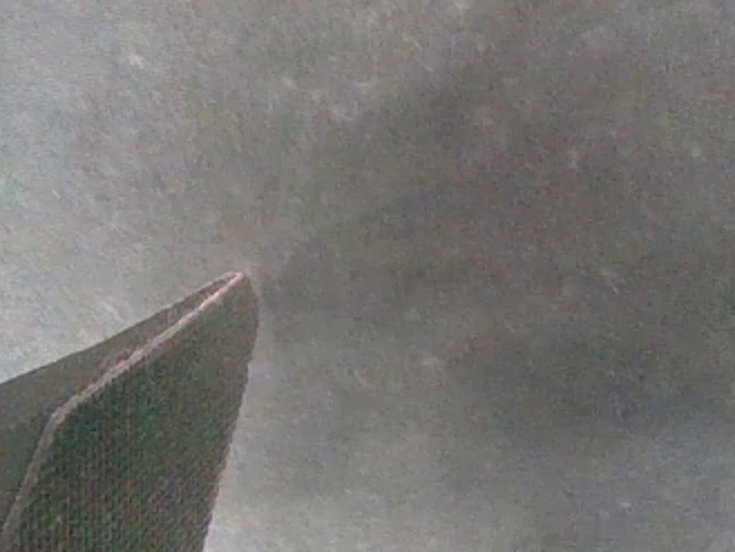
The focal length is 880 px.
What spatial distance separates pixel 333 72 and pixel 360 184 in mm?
20

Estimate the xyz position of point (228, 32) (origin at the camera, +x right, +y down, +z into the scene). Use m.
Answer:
(-0.023, -0.040, 0.147)

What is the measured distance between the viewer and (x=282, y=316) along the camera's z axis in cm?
16.8

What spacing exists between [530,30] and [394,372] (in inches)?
2.69

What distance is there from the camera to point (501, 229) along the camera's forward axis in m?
0.150

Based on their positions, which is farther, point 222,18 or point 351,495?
point 351,495

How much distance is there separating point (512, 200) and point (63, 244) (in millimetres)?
85

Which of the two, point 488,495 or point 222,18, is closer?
point 222,18

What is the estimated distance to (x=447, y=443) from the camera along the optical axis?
0.171m

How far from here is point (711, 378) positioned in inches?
5.98

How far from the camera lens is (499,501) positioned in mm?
174

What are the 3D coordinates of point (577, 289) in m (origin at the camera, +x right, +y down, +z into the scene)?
(0.037, 0.002, 0.151)

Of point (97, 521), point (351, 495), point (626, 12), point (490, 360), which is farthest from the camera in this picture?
point (351, 495)

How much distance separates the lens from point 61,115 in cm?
16.1

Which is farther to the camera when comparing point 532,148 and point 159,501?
point 532,148

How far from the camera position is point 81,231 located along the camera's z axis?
17.1cm

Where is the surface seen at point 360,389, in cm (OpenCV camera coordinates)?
(-0.1, 2.1, 17.1)

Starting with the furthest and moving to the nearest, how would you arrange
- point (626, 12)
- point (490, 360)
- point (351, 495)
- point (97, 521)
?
point (351, 495), point (490, 360), point (626, 12), point (97, 521)

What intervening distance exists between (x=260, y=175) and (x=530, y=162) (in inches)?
1.87

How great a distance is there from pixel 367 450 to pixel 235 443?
0.027 metres

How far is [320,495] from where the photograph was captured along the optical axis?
0.603ft

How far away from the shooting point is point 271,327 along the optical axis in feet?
0.555
